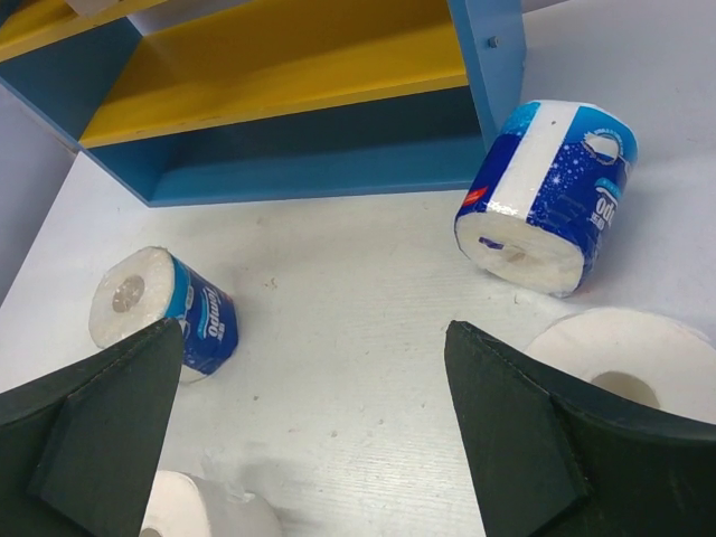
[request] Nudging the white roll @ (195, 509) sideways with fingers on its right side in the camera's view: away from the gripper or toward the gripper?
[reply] away from the gripper
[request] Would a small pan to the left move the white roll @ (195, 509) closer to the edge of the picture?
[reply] no
